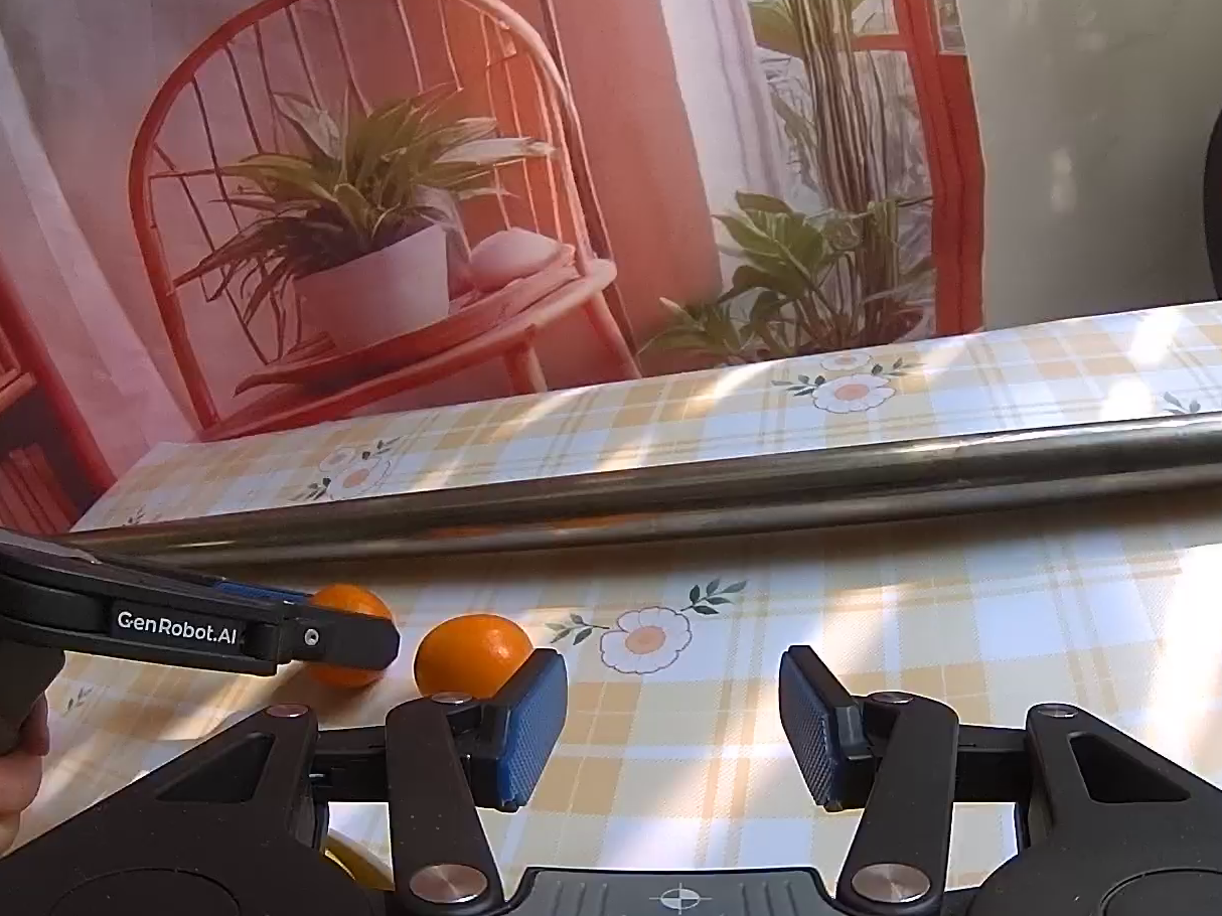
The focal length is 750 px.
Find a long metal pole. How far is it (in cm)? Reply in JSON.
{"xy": [1071, 462], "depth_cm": 23.1}
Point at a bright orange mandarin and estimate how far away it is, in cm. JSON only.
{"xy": [467, 653], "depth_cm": 21.9}
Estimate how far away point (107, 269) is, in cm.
49.4
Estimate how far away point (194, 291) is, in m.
0.543
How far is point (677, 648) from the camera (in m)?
0.240
